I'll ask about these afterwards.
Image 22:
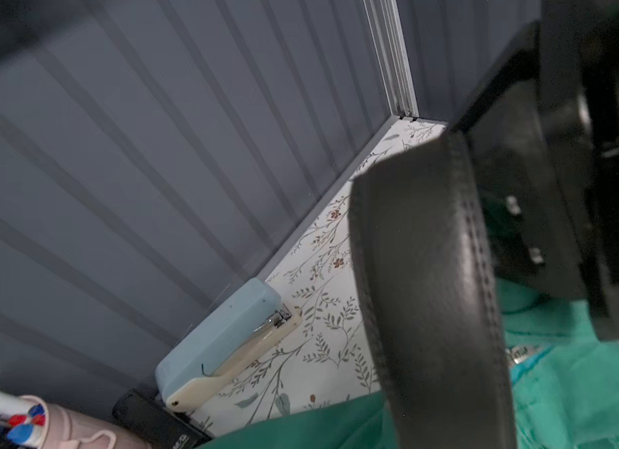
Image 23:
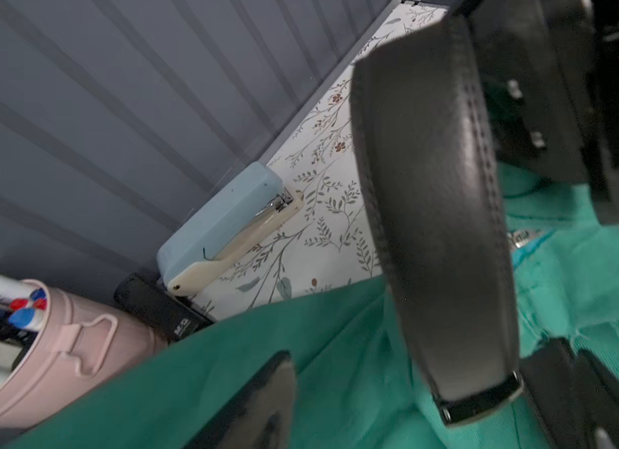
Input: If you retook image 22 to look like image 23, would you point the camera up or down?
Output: Down.
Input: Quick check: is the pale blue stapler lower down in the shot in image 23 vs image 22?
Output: No.
